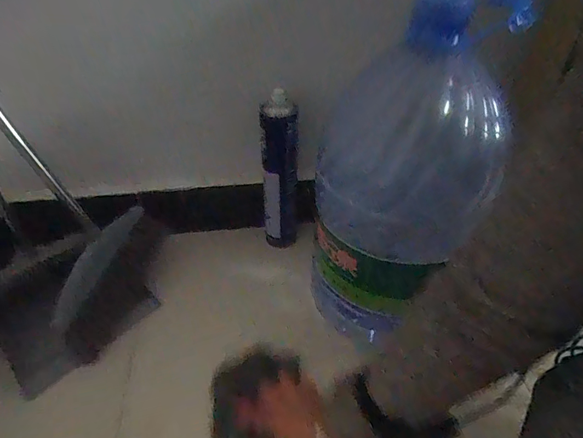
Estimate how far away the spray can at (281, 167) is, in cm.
72.4
